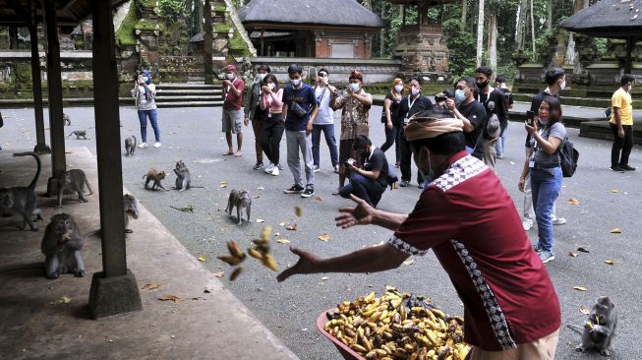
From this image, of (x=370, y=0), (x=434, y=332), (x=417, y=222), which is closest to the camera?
(x=417, y=222)

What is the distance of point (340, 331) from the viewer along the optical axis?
11.7 feet

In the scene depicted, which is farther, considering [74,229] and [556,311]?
[74,229]

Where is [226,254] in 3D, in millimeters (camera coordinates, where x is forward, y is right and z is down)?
(6629, -1041, 819)

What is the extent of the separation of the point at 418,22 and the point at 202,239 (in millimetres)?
29083

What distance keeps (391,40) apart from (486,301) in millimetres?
43438

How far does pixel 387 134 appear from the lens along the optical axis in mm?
10906

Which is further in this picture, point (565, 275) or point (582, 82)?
point (582, 82)

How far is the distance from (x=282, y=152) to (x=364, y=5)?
34.6m

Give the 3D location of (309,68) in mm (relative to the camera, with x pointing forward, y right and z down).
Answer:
(29672, -582, -5509)

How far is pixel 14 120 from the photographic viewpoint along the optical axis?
1934 centimetres

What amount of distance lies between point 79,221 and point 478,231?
583 centimetres

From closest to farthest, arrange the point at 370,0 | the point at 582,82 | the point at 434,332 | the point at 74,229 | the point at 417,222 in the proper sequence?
the point at 417,222, the point at 434,332, the point at 74,229, the point at 582,82, the point at 370,0

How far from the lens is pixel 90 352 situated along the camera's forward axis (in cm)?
385

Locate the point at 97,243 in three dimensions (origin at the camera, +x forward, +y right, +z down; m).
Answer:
(6.25, -2.32, 0.66)

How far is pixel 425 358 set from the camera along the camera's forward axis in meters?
3.32

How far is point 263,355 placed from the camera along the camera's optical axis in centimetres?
380

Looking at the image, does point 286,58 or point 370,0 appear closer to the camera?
point 286,58

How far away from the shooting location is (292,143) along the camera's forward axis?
927cm

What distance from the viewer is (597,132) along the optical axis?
54.6ft

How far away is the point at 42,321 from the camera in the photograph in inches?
171

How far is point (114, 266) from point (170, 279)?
785mm

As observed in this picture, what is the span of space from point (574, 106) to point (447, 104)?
21.1 m
